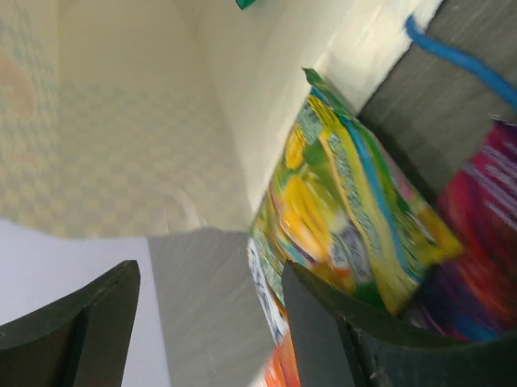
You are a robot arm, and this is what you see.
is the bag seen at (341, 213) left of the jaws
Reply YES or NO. NO.
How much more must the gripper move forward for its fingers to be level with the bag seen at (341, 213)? Approx. 3.1 cm.
